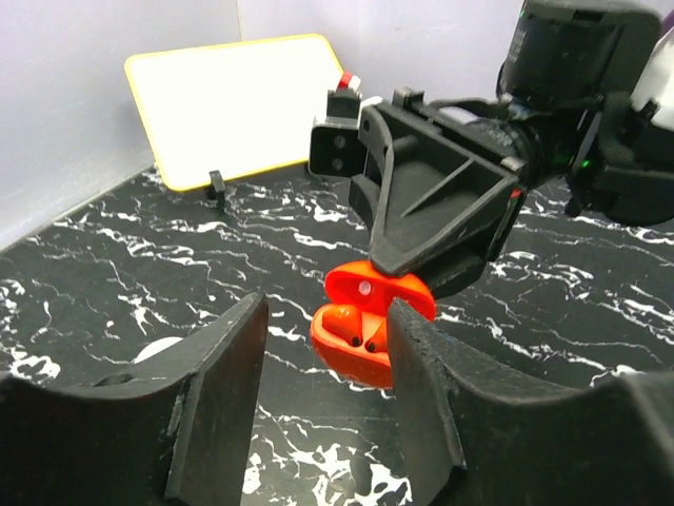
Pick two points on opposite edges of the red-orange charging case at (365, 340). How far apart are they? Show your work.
Physical size ≈ 4.7 cm
Edges: (353, 379), (387, 277)
Size in the image = sqrt((387 - 353)^2 + (379 - 277)^2) = 108 px
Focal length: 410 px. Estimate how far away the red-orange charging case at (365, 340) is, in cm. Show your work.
Distance from the camera = focal length * physical size / size in the image = 410 * 4.7 / 108 = 17.8 cm
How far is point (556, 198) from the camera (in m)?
0.515
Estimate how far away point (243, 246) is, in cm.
44.9
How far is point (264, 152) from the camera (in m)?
0.543
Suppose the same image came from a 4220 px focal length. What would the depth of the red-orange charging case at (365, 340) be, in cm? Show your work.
Distance from the camera = focal length * physical size / size in the image = 4220 * 4.7 / 108 = 183.6 cm
